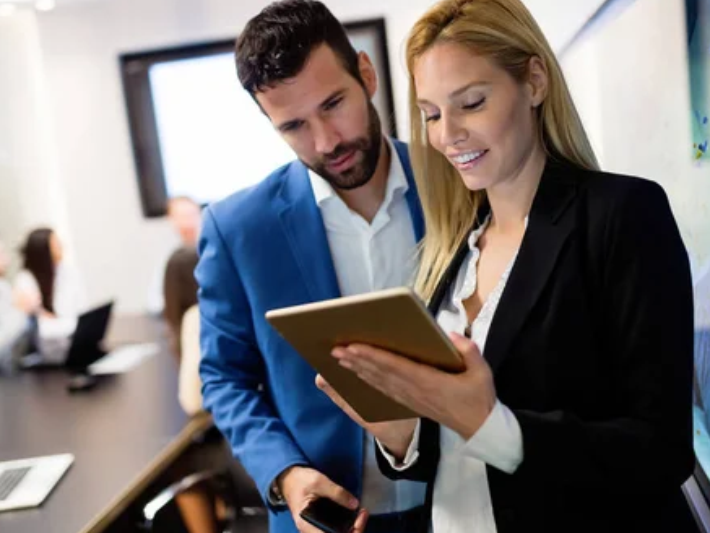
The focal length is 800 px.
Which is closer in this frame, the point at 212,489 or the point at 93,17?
the point at 212,489

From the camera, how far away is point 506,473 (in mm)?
1030

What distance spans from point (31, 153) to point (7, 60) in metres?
0.84

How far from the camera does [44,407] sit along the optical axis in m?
3.30

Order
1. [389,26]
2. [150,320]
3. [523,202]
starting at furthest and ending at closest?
1. [389,26]
2. [150,320]
3. [523,202]

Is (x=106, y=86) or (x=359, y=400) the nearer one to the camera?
(x=359, y=400)

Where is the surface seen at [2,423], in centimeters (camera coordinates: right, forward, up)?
(-138, 313, -61)

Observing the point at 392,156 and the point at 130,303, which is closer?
the point at 392,156

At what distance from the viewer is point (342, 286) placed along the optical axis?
1517 millimetres

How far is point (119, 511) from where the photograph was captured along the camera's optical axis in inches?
91.4

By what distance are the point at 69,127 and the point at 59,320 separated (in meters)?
2.19

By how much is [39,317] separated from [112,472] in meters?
2.48

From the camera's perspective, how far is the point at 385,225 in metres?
1.52

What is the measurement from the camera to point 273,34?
55.2 inches

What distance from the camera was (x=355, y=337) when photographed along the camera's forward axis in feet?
2.97

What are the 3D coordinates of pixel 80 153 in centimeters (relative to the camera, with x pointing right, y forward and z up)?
(-212, 617, 87)

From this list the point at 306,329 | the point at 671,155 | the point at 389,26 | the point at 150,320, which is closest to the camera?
the point at 306,329

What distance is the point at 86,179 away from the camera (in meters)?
6.21

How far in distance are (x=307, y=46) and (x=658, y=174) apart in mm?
673

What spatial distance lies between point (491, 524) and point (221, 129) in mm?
5295

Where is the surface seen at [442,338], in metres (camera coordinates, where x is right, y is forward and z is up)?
(0.09, 0.84, -0.07)

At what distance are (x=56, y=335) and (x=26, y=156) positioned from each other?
3613 mm

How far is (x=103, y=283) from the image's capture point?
6.35 meters
